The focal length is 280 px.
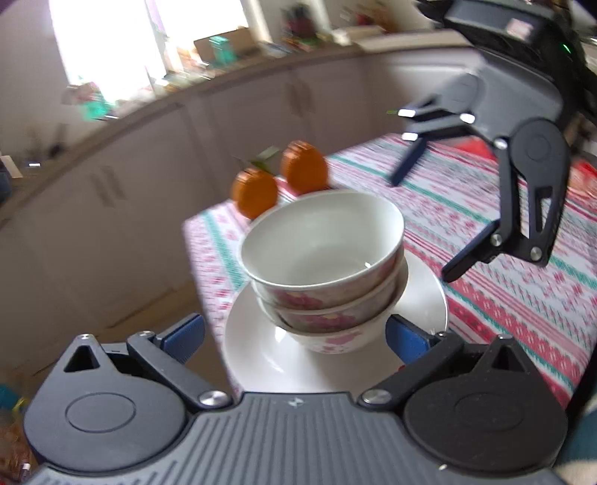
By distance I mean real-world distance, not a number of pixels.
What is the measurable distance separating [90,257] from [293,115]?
1.024m

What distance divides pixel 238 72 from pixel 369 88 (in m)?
0.653

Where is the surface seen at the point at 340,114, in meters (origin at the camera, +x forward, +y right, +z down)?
(1.167, 0.208, -0.630)

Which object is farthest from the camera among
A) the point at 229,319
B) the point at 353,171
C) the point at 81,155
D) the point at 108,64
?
the point at 108,64

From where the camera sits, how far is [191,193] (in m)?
1.020

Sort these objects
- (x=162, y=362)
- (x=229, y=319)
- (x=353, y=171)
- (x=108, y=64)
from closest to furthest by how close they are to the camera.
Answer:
(x=162, y=362)
(x=229, y=319)
(x=353, y=171)
(x=108, y=64)

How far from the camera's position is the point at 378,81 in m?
1.076

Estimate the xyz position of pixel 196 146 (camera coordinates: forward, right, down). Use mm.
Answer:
(947, -375, -393)

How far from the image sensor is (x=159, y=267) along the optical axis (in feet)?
3.532

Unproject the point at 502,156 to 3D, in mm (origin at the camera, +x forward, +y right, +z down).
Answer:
(122, 120, -55)

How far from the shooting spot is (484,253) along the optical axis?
0.432ft

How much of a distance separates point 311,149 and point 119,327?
1.179 m

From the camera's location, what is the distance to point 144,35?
3.330 ft

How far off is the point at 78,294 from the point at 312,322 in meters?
1.228

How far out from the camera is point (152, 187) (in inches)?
36.62

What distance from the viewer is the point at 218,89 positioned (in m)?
0.883

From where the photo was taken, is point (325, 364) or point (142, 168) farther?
point (142, 168)

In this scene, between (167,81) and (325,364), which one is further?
(167,81)

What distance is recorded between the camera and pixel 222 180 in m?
1.058

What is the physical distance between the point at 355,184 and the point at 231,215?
0.233 metres

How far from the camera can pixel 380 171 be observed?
505mm

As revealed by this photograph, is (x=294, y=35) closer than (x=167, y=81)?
No
